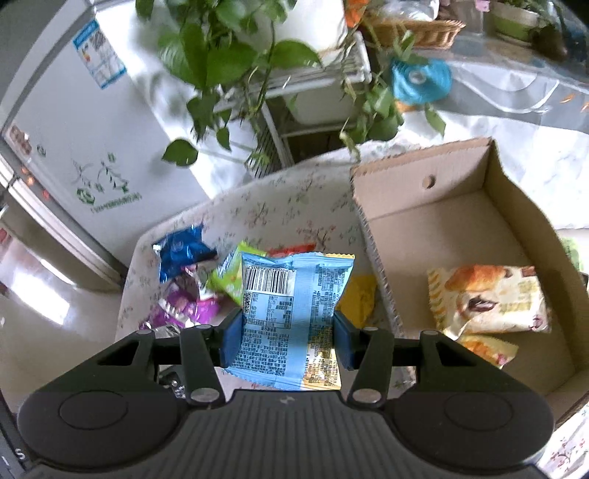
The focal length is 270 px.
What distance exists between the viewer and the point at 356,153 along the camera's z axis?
0.401 m

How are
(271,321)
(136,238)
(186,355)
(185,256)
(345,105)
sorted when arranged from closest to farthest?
1. (186,355)
2. (271,321)
3. (185,256)
4. (345,105)
5. (136,238)

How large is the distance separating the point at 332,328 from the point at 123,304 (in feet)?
1.340

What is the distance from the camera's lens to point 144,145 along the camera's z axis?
15.41 inches

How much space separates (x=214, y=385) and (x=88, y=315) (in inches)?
45.01

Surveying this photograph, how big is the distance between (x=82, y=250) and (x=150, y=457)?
3.052 feet

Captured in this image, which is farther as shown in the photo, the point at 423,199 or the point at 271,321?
the point at 423,199

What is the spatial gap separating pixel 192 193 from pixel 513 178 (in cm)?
67.1

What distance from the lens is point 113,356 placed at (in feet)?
0.227

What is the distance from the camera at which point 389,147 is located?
0.432 meters

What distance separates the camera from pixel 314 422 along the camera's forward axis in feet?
0.158

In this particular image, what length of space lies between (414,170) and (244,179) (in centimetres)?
41.3

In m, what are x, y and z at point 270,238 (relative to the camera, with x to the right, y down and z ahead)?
(-0.022, -0.018, 0.382)

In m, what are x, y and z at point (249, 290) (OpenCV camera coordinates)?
(-0.019, 0.020, 0.142)

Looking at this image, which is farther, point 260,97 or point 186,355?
point 260,97

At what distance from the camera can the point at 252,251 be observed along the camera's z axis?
313 mm

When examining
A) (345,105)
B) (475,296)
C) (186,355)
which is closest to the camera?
(186,355)

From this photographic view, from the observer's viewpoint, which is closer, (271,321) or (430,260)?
(271,321)

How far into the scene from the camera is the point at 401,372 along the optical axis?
22.4 centimetres

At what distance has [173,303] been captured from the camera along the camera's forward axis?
0.317m

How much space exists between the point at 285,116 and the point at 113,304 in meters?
0.854

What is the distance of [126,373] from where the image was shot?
59 millimetres

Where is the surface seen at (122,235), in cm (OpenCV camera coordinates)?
(-45.2, -4.3, 65.8)
